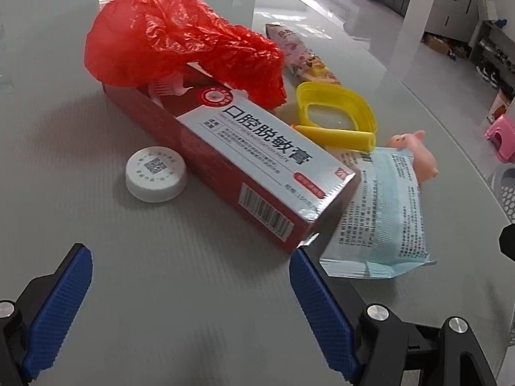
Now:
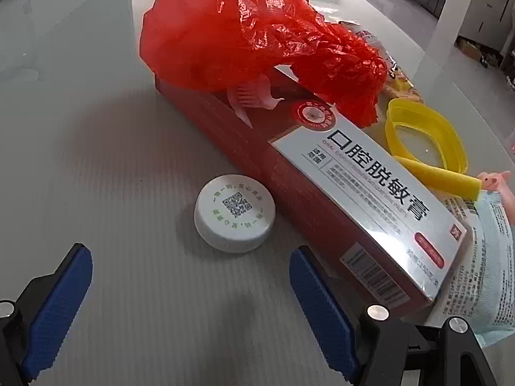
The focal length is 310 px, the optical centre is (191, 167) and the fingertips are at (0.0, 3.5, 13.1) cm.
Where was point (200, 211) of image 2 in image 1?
[128, 173]
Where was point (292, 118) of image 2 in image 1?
[196, 100]
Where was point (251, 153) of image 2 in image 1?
[167, 129]
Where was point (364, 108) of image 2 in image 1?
[267, 90]
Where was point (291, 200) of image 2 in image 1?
[197, 161]
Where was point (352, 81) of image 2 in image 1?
[249, 68]
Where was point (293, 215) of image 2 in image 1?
[200, 172]
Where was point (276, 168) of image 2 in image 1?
[183, 137]
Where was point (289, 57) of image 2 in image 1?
[188, 54]
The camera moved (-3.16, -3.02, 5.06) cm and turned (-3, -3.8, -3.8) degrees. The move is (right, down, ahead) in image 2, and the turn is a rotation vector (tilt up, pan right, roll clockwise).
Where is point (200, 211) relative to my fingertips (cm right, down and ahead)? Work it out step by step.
Match in image 1: (128, 173)
Lens distortion: small
Without the rotation = (128, 173) rotated by (3, 3.8, 3.8) degrees = (149, 153)
Disparity in y = 153 − 211 = -58 px
Pixels from centre = 153 − 167 = -14 px
Depth = (focal length × move down − pixels from centre × move ahead) / disparity = (310 × (-3.02) − (-14) × 5.06) / (-58) = (-936.2 − (-70.84)) / (-58) = -865.36 / (-58) = 14.9 cm
Right of the camera = (x − centre x) × depth / focal length = (200 − 191) × 14.9 / 310 = 0.4 cm
Down from the camera = (y − centre y) × depth / focal length = (211 − 167) × 14.9 / 310 = 2.1 cm
Offset = (right, down, depth) − fingertips = (0.4, 2.1, 14.9) − (0.0, 3.5, 13.1) = (0.4, -1.4, 1.8) cm
Would closing now pinch that exact spot? no
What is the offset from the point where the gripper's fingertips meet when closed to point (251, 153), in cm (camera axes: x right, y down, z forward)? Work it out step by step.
Match in image 1: (167, 129)
Lens distortion: small
Without the rotation = (167, 129) rotated by (3, 3.8, 3.8) degrees = (191, 112)
Disparity in x = 191 − 251 = -60 px
Pixels from centre = 191 − 191 = 0 px
Depth = (focal length × move right − pixels from centre × move ahead) / disparity = (310 × (-3.16) − 0 × 5.06) / (-60) = (-979.6 − 0) / (-60) = -979.6 / (-60) = 16.3 cm
Right of the camera = (x − centre x) × depth / focal length = (251 − 191) × 16.3 / 310 = 3.2 cm
Down from the camera = (y − centre y) × depth / focal length = (153 − 167) × 16.3 / 310 = -0.7 cm
Offset = (right, down, depth) − fingertips = (3.2, -0.7, 16.3) − (0.0, 3.5, 13.1) = (3.2, -4.2, 3.2) cm
Would closing now pinch that exact spot? no
